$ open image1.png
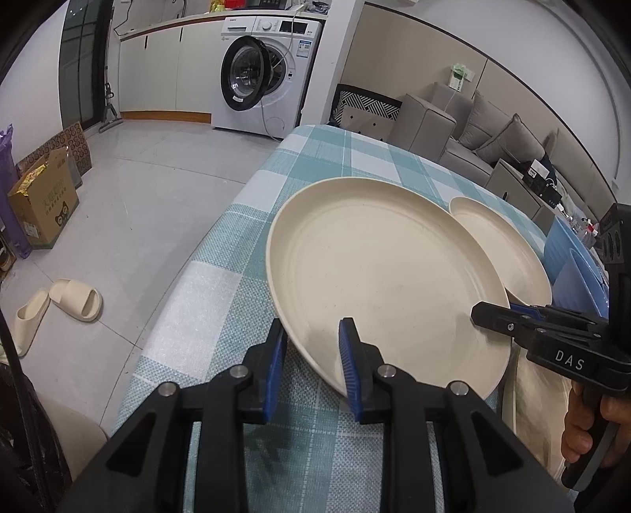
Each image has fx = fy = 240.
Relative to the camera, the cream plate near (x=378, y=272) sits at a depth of 6.8 inches.
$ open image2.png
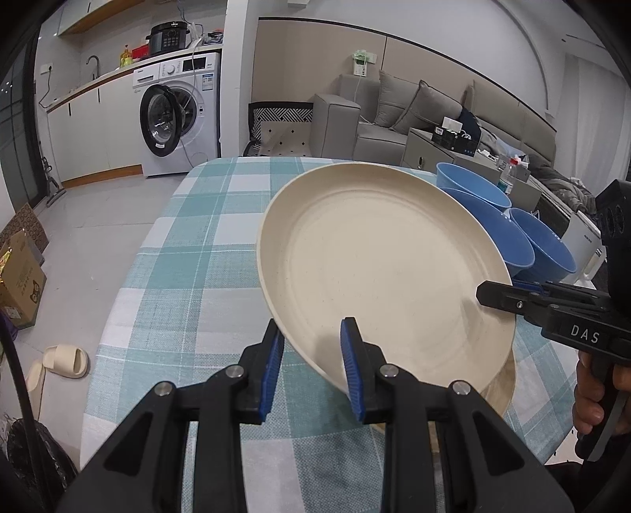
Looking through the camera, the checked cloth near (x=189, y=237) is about 11.6 inches away.
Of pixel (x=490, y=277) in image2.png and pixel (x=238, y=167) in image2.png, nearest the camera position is pixel (x=490, y=277) in image2.png.
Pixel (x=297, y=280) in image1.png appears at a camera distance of 5.9 inches.
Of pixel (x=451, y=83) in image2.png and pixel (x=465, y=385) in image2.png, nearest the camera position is pixel (x=465, y=385) in image2.png.
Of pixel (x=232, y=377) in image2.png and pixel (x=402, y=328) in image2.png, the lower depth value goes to pixel (x=232, y=377) in image2.png.
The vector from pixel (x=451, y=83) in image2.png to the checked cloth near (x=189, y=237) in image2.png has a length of 98.1 inches.
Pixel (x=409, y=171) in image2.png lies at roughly 23.1 inches from the camera.
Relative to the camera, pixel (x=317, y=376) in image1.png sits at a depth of 4.9 inches.
